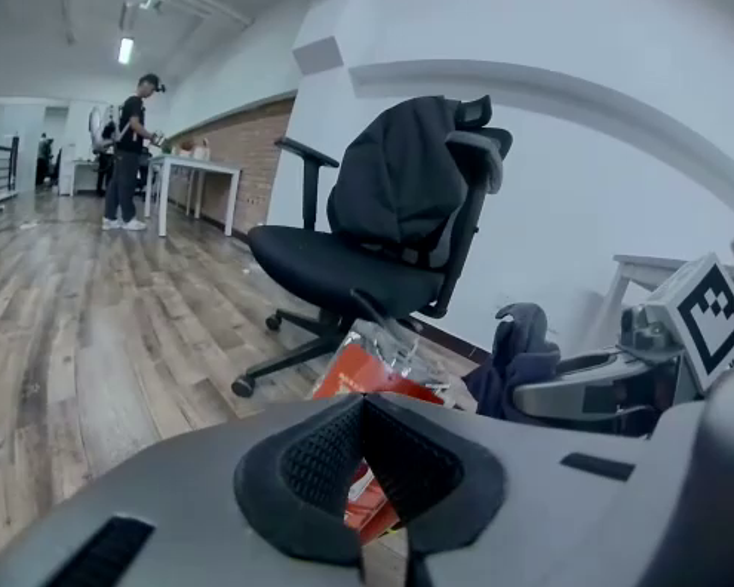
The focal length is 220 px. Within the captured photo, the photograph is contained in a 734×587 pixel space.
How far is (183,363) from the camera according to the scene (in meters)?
0.581

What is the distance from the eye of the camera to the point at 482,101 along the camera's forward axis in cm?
62.3

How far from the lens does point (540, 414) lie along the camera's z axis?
131 millimetres

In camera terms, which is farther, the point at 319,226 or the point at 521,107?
the point at 319,226

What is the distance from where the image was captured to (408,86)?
3.390 feet

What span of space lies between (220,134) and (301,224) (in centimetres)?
229.5

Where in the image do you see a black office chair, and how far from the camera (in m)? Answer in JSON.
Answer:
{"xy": [390, 231], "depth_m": 0.735}

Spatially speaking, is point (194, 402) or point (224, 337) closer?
point (194, 402)

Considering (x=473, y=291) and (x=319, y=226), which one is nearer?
(x=473, y=291)

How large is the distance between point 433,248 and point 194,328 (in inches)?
37.41

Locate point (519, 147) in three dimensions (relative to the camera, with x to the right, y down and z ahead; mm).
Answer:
(753, -704, 847)

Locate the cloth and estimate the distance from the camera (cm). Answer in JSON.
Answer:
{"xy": [524, 350], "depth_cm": 15.7}

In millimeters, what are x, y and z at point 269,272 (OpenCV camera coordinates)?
(-233, -50, 502)

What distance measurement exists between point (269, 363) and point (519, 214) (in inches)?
47.55

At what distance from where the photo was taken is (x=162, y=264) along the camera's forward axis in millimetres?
1128

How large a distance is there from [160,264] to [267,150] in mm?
1387

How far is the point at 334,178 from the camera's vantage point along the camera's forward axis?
1293 millimetres

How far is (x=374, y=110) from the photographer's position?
3.835 feet

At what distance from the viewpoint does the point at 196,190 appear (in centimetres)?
264.0
